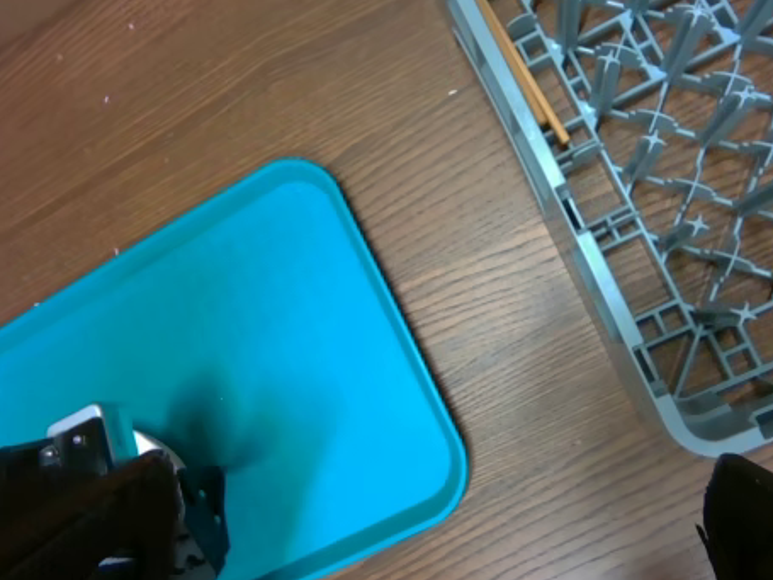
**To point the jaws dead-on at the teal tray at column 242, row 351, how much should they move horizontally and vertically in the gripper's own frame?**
6.5 in to the left and 6.6 in down

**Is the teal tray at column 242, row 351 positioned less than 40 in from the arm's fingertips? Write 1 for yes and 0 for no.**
1

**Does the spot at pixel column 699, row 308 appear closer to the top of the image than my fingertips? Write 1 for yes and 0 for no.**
1

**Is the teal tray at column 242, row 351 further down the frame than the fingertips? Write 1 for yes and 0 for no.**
0

